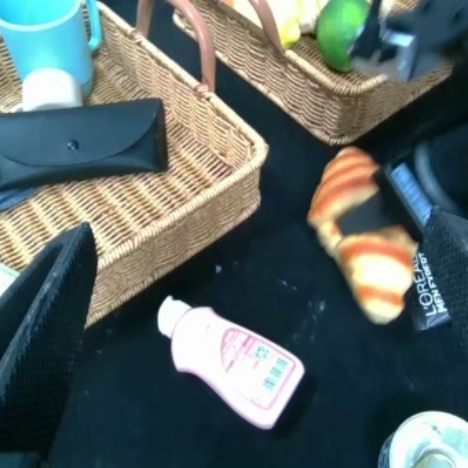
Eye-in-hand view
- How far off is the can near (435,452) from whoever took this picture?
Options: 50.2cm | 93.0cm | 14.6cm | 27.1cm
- 27.1cm
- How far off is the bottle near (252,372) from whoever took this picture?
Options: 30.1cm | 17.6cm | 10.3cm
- 30.1cm
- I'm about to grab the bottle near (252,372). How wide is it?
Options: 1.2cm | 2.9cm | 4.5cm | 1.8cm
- 4.5cm
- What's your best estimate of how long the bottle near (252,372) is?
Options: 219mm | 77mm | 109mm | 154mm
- 109mm
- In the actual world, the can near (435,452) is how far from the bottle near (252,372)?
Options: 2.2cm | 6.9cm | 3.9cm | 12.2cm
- 12.2cm
